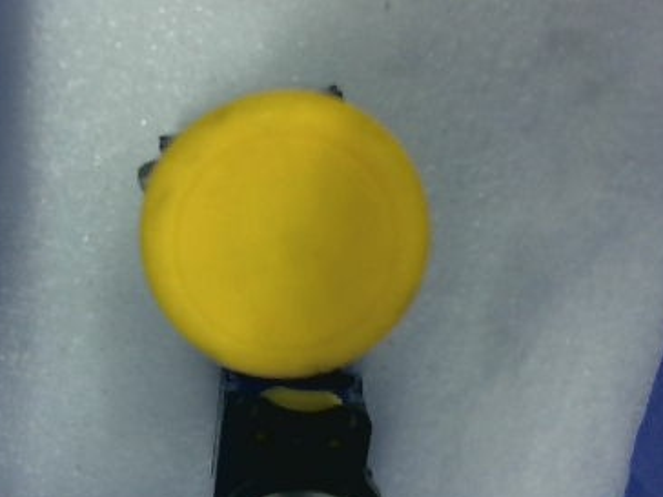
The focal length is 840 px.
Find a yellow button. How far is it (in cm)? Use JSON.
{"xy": [286, 232], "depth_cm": 10.8}
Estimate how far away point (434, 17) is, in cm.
17.7
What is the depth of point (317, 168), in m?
0.11
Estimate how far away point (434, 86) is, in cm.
18.0
